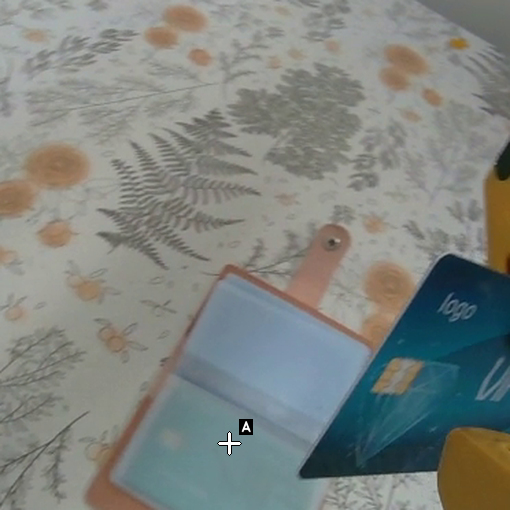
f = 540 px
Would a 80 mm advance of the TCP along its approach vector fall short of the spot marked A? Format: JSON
{"result": true}
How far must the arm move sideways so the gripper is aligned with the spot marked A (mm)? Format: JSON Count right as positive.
{"right_mm": 10}
